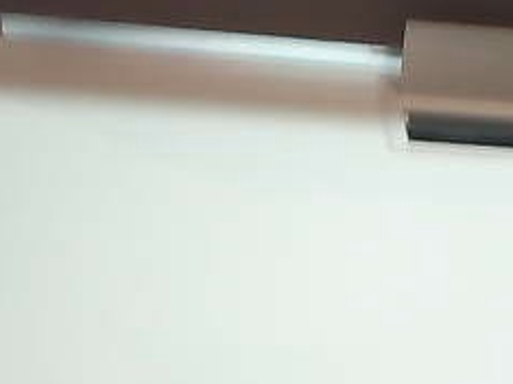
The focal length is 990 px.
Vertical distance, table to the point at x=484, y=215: 0.0 cm
